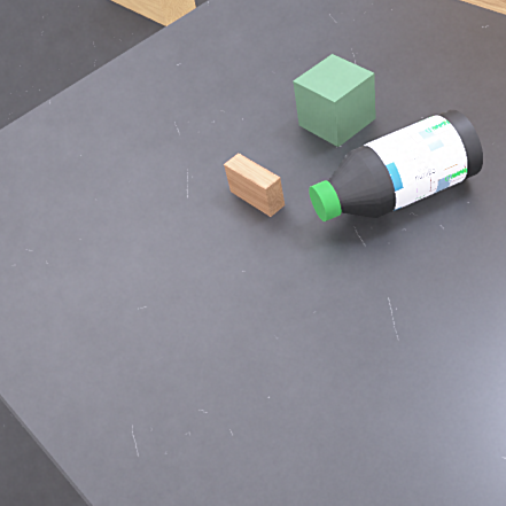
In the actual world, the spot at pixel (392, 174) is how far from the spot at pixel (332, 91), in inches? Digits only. 4.6
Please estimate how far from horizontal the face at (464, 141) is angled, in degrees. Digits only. 42
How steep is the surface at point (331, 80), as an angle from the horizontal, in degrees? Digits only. 0
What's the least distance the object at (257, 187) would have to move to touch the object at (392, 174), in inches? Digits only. 1.1
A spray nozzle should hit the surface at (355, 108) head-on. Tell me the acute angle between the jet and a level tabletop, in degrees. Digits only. 0
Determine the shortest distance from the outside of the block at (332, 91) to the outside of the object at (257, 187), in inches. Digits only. 3.3
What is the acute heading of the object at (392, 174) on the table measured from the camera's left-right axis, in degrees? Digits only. 23
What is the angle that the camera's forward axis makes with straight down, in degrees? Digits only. 41
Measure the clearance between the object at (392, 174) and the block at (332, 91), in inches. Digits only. 2.1
